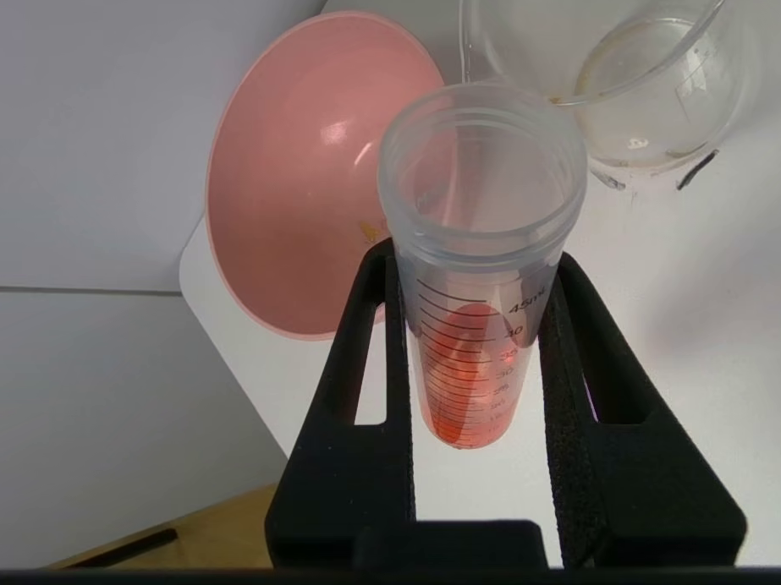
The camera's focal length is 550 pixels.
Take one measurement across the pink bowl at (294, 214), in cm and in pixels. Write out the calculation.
Real size ≈ 14.8 cm
Edge pixels: (254, 317), (364, 13)
Size in pixels = sqrt((364 - 254)^2 + (317 - 13)^2) = 323 px
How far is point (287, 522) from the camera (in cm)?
6.7
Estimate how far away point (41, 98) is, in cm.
28.0
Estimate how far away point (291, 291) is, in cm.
28.9
